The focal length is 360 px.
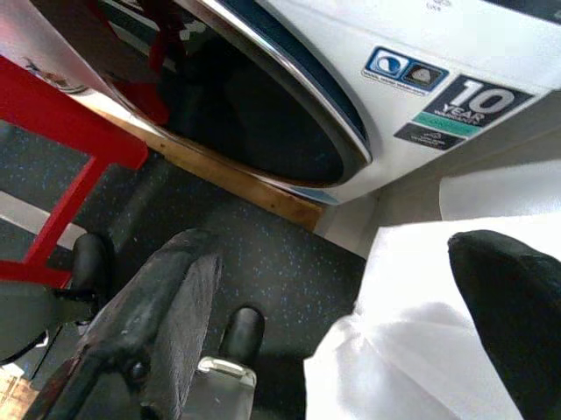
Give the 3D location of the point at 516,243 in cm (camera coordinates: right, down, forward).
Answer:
(5.4, 0.8, 8.0)

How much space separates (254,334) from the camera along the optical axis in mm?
631

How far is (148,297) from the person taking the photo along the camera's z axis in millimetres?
63

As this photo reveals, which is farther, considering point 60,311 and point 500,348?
point 60,311

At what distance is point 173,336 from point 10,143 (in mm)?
789

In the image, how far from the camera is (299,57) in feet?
0.703

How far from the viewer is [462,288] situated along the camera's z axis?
0.321 feet

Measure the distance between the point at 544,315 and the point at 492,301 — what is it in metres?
0.017

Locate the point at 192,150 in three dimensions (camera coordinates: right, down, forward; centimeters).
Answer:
(-18.1, -11.4, 72.9)

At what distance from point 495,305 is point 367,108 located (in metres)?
0.211

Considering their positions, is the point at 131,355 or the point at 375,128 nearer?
the point at 131,355

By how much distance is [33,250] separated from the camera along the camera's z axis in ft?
1.761

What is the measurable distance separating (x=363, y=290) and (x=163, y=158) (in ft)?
1.573

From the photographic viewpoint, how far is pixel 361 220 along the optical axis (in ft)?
2.740

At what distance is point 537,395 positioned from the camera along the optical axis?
0.070 m

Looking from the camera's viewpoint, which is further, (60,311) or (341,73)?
(60,311)

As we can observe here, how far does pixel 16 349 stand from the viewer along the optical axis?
0.413 meters

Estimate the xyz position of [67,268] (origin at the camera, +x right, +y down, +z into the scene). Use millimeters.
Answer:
(-395, 115, 657)

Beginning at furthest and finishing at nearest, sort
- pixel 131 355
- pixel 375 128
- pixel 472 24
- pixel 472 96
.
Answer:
pixel 375 128
pixel 472 96
pixel 472 24
pixel 131 355

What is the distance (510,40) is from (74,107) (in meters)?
0.480

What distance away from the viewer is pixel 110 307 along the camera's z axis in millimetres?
63

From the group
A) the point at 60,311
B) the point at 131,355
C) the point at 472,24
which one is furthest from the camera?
the point at 60,311

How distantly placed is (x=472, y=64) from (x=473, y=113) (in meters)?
0.052
